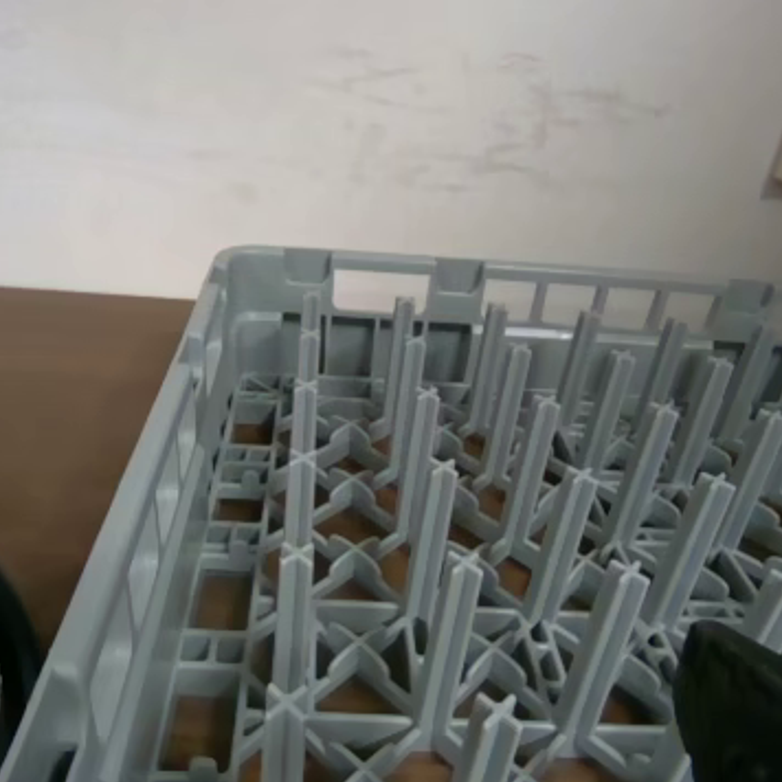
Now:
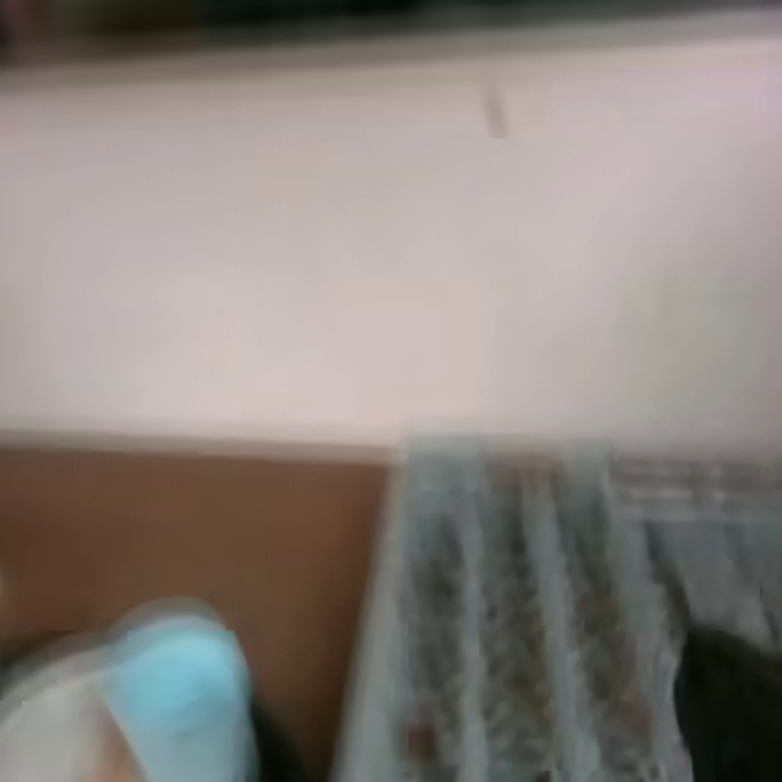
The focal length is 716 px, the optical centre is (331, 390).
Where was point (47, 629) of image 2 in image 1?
out of view
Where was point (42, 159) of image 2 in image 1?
out of view
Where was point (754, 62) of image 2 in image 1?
out of view
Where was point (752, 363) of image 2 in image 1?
[636, 205]
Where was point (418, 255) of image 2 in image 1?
[268, 36]
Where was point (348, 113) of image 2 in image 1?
out of view
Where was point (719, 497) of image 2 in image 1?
[605, 328]
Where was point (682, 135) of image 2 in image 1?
out of view
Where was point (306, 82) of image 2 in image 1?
out of view
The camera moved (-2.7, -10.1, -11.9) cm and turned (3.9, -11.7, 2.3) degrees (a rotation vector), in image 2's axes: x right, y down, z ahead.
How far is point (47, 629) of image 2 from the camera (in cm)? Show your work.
Same point in image 1: out of view, so can't triangulate
Estimated depth ≈ 55.2 cm
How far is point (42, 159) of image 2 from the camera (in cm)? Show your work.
Same point in image 1: out of view, so can't triangulate
Estimated depth ≈ 68.3 cm
